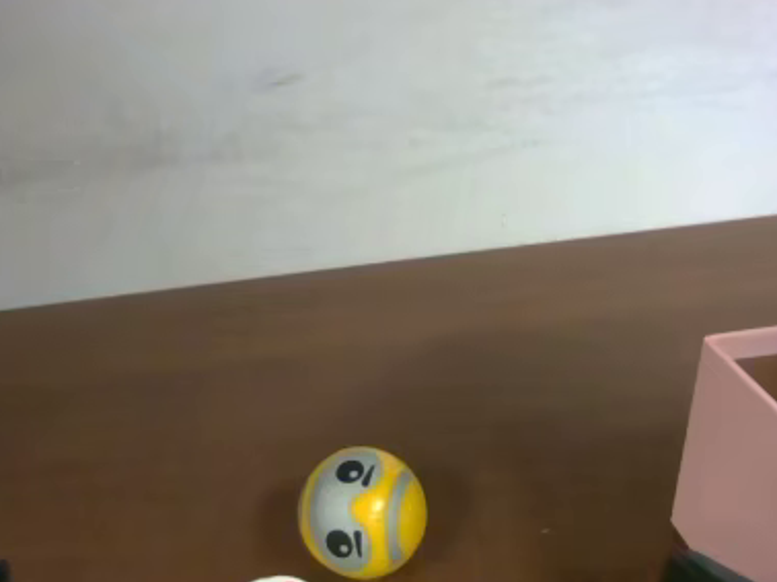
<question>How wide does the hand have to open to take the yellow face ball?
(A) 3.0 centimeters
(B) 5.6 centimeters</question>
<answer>(B)</answer>
